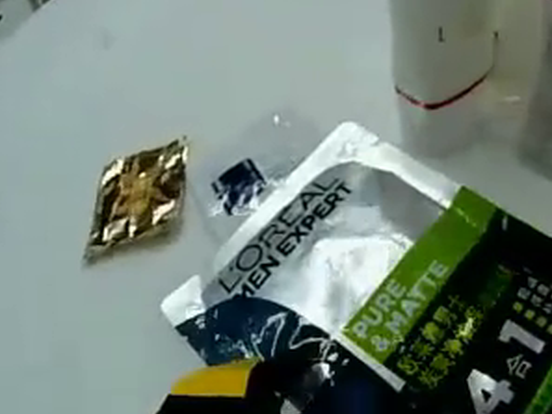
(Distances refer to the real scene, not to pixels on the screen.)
Compute the norm of the vector from pixel [311, 121] to pixel [391, 223]. Answer: 7.3 centimeters
Compute the norm of the vector from pixel [190, 6] to pixel [380, 23]. Answer: 19.7 centimeters
Compute the norm of the vector from pixel [114, 214] to pixel [534, 236]. Answer: 19.8 centimeters
does pixel [534, 236] sit closer to the lens than pixel [380, 23] does
(yes/no) Answer: yes
distance from camera to pixel [311, 121]? Answer: 19.3 centimeters
